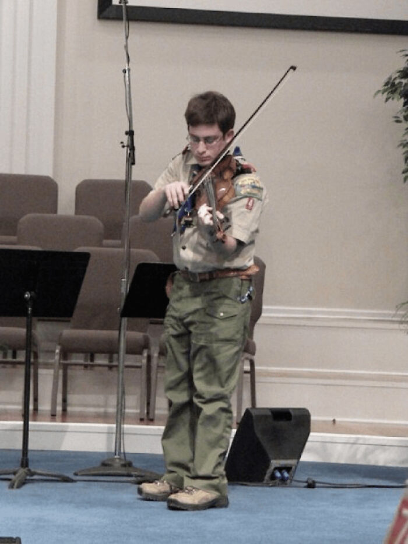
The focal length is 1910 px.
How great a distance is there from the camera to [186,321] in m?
6.44

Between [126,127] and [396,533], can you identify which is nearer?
[396,533]

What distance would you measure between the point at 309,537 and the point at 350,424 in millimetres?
4877

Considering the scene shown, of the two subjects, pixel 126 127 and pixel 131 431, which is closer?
pixel 131 431

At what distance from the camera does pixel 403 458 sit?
8.68 m

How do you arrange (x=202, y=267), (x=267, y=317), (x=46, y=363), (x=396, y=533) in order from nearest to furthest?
1. (x=396, y=533)
2. (x=202, y=267)
3. (x=46, y=363)
4. (x=267, y=317)

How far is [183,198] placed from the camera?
5.83 meters

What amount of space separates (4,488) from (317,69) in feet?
25.0

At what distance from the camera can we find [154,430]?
8.75 meters

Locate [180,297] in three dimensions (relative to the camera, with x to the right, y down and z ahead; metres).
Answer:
(-0.08, 0.09, 6.53)

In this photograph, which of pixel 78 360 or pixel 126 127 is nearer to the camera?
pixel 78 360

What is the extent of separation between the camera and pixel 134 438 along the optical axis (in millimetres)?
8766

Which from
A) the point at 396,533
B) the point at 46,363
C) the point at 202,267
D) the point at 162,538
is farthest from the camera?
the point at 46,363

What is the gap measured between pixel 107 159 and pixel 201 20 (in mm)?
1200

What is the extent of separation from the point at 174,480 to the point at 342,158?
24.4 feet

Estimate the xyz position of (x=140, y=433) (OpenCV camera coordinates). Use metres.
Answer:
(-0.29, 0.74, 8.75)

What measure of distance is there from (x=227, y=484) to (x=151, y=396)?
2994 mm

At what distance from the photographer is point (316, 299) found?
13719mm

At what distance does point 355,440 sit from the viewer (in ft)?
28.5

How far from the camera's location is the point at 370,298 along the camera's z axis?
13.8 meters

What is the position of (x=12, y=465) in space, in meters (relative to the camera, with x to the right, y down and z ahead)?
(-0.78, 0.78, 7.77)

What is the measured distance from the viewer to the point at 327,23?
45.0 ft

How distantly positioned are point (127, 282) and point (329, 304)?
590cm
